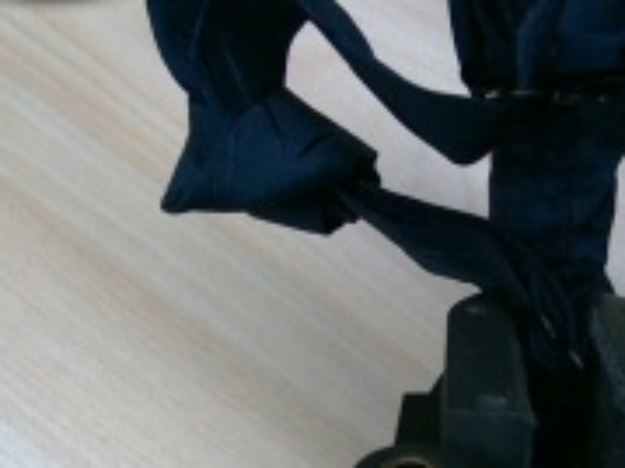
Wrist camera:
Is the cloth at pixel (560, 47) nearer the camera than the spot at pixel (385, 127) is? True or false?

True

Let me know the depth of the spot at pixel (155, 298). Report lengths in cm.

19.3 centimetres

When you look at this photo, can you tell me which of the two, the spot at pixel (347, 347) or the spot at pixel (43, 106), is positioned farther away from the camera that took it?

The spot at pixel (43, 106)

